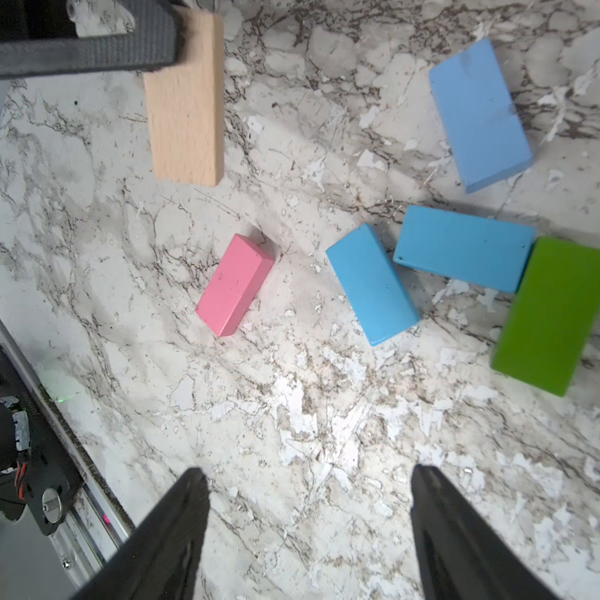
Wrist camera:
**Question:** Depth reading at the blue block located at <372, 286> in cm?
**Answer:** 18.3 centimeters.

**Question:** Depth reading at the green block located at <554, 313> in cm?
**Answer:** 14.6 centimeters.

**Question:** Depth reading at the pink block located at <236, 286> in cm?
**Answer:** 22.2 centimeters.

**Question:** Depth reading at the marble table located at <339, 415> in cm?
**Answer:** 20.4 centimeters.

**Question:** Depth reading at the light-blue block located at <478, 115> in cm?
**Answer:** 16.1 centimeters.

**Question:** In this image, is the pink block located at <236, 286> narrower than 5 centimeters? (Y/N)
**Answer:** Y.

